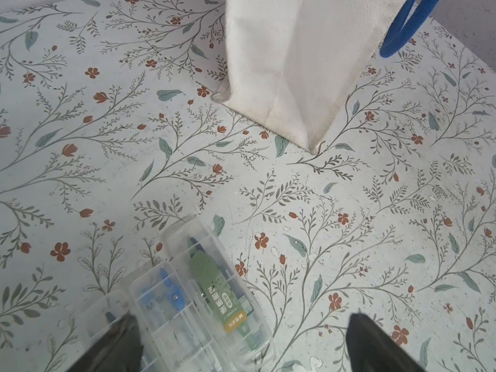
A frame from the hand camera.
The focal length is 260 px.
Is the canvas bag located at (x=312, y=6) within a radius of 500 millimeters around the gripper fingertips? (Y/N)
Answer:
Y.
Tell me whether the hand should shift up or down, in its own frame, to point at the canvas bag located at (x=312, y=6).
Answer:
Up.
